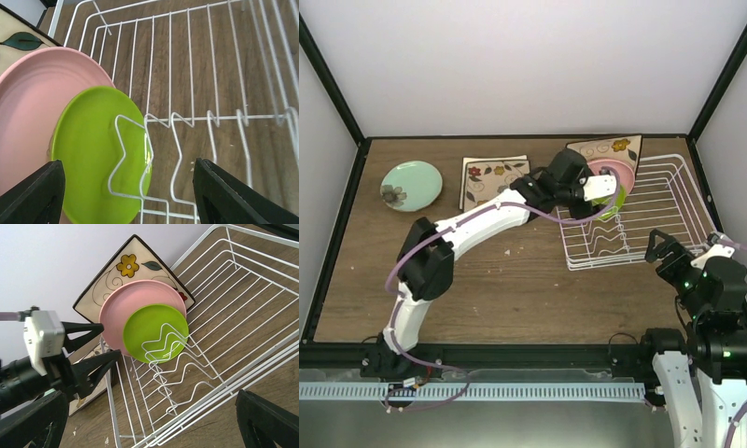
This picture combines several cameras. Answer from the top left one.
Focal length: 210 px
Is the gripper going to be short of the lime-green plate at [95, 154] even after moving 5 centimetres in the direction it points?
Yes.
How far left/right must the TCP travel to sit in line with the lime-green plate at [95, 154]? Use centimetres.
3.4 centimetres to the left to line up with the lime-green plate at [95, 154].
